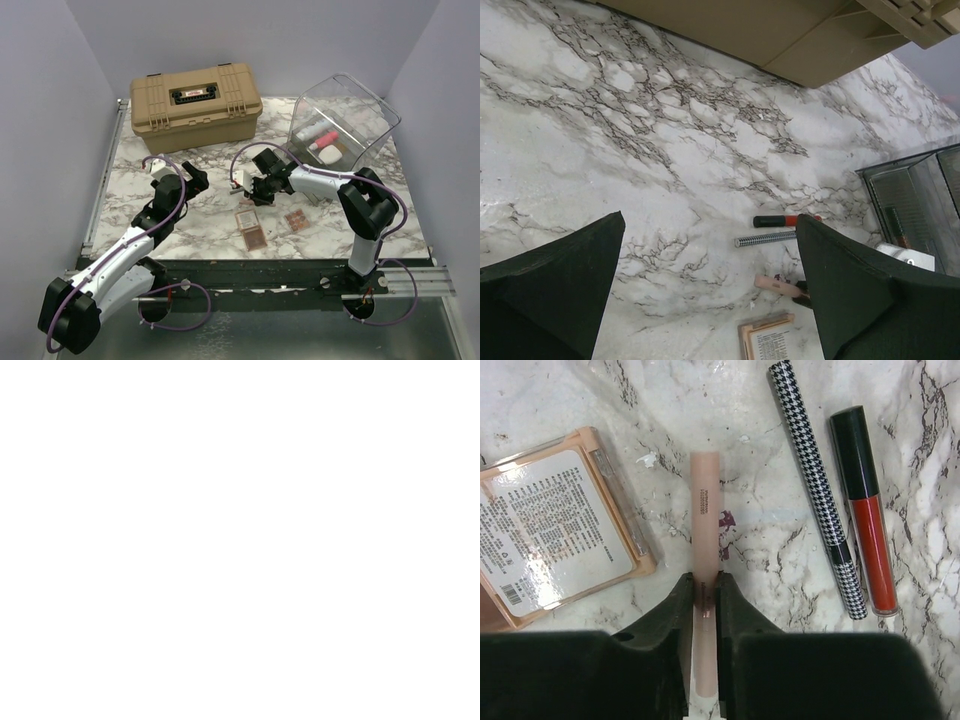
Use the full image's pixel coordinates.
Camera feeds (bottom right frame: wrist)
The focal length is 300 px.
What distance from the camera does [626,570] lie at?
0.14 meters

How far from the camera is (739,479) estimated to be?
0.453ft

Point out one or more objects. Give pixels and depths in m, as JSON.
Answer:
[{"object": "pink tube", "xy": [703, 510], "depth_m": 0.130}, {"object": "counter", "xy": [727, 405], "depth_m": 0.128}]

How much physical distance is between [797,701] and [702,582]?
111 millimetres

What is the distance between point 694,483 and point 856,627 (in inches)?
4.79

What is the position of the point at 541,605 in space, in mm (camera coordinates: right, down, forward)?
(-82, 29, 132)

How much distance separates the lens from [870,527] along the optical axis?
13.5 centimetres

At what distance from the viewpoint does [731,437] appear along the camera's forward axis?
0.13 metres

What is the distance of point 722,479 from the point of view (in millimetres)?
138

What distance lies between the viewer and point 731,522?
0.473 ft

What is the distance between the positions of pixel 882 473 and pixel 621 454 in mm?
123

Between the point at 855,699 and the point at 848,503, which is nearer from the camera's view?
the point at 855,699

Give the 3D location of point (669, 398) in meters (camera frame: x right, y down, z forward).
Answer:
(-0.023, -0.062, 0.126)

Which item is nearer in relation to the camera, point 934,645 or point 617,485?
point 617,485

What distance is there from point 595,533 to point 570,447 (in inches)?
1.44

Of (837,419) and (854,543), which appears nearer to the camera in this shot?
(837,419)

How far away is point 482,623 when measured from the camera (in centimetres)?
14.6

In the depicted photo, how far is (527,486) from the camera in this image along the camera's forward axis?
11.9cm
